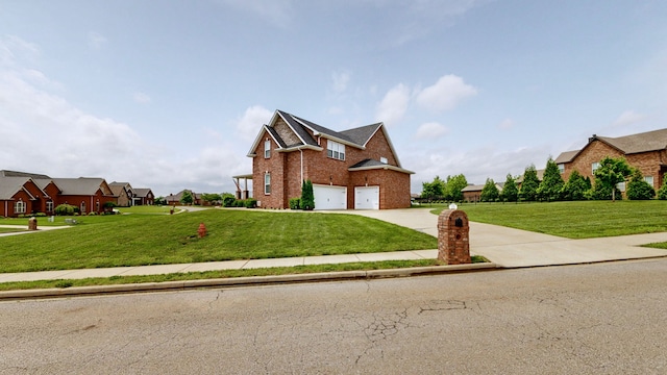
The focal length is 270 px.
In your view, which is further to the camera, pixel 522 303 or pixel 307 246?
pixel 307 246

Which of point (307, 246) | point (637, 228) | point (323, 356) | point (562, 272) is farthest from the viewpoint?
point (637, 228)

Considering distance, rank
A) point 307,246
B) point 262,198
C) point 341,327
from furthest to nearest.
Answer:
point 262,198, point 307,246, point 341,327

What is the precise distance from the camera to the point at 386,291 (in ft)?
18.1

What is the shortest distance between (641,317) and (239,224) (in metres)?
13.1

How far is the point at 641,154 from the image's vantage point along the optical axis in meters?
32.2

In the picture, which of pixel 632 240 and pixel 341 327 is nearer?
pixel 341 327

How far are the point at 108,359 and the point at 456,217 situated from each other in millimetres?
7425

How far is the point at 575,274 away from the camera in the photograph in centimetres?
631

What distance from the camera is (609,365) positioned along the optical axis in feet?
9.45

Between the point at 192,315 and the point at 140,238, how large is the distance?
8617 mm

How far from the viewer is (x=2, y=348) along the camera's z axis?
3.70 m

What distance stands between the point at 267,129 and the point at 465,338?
27.0m

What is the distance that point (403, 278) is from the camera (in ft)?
20.9

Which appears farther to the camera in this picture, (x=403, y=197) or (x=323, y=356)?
(x=403, y=197)

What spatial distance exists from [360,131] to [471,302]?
101 ft

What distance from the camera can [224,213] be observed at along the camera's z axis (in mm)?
17312

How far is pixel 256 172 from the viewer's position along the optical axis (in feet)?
96.5

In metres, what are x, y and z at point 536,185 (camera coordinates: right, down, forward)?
(31.81, -0.25, 42.09)

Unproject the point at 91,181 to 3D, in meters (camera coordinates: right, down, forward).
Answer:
(-48.22, -1.14, 53.38)

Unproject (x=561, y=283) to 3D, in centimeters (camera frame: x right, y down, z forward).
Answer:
(479, 203, 564)

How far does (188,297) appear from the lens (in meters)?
5.55

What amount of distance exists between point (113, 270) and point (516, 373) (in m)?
9.52
